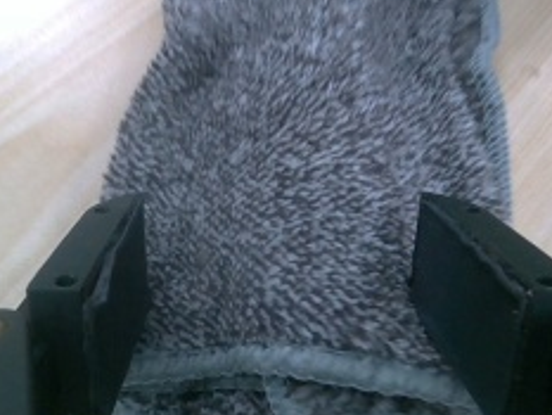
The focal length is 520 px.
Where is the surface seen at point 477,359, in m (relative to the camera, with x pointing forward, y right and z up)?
(0.077, 0.029, -0.022)

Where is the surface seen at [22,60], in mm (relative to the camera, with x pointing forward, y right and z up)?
(169, -87, 51)

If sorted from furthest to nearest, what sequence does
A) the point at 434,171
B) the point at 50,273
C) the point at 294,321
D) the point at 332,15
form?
1. the point at 332,15
2. the point at 434,171
3. the point at 294,321
4. the point at 50,273

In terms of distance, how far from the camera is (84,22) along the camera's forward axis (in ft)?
0.584

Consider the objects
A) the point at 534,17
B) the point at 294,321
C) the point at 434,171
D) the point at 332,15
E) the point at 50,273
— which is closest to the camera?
the point at 50,273

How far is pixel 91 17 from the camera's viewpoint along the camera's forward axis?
17.9 cm

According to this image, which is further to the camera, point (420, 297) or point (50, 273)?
point (420, 297)

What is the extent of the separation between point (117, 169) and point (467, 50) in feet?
0.359

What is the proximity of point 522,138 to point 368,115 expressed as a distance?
0.079 m

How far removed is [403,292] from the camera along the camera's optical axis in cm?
9.4

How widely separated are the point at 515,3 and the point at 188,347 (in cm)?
17.6

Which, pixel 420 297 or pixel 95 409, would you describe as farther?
pixel 420 297

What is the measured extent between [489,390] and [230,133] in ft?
0.220

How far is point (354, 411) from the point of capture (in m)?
0.088

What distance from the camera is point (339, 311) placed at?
8.8 cm

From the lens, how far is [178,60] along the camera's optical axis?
127mm

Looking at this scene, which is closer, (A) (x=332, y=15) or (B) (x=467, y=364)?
(B) (x=467, y=364)

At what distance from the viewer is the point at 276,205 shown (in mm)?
98

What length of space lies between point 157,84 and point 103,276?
0.064 metres

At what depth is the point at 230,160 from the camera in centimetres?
10.5

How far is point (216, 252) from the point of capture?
0.095 m

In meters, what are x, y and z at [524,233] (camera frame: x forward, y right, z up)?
(0.154, 0.071, -0.007)

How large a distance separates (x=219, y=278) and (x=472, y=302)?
0.042 metres
